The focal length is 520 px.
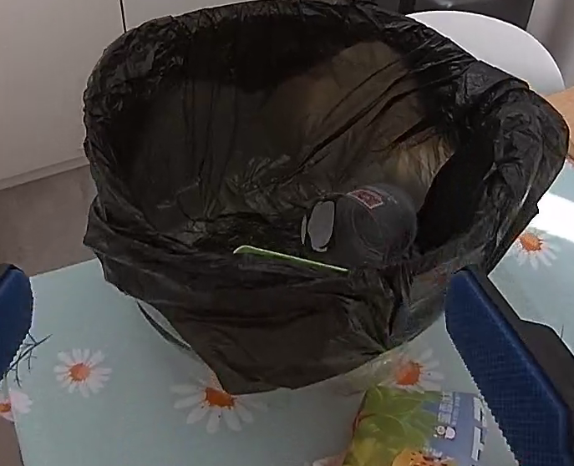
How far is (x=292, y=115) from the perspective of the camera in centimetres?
41.3

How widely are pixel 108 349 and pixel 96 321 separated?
0.088 ft

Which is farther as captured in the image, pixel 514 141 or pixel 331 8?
pixel 331 8

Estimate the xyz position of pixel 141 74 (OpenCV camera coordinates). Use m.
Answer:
(-0.091, -0.098, 0.304)

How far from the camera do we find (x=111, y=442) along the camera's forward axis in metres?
0.321

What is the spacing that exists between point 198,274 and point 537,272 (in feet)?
1.134

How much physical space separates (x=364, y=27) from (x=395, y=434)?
27.5 cm

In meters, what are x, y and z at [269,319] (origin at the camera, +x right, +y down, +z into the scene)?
(-0.007, 0.037, 0.217)

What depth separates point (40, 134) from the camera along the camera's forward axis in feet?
4.275

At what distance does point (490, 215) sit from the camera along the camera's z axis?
0.214m

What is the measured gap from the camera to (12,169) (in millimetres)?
1346

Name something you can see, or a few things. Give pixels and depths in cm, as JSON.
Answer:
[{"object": "black-lined bin", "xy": [322, 168], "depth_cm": 43.3}, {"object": "fruit-print carton", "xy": [413, 460], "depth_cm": 28.1}]

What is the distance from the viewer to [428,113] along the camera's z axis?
0.344 metres

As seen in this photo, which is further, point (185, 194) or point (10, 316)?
point (185, 194)

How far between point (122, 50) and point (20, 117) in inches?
45.27

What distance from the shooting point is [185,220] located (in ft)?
1.344

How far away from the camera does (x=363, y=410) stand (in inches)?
12.47
